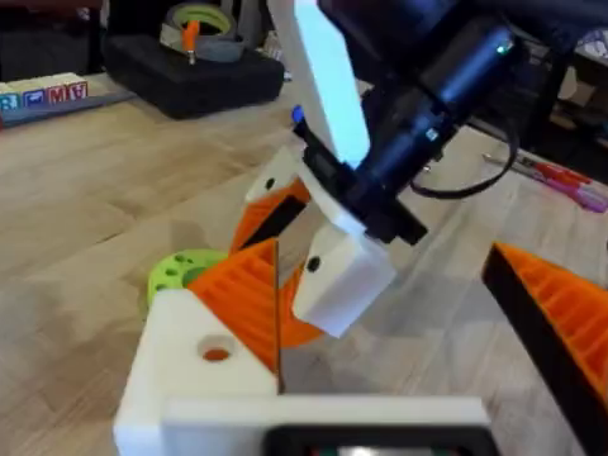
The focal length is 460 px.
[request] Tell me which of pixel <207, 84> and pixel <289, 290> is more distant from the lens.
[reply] pixel <207, 84>
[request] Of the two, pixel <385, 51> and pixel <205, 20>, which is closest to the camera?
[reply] pixel <385, 51>
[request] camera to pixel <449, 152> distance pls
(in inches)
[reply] 31.2
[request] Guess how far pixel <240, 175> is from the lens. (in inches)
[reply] 21.8
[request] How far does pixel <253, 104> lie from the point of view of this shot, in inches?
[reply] 29.2
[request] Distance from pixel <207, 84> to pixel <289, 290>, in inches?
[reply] 17.5
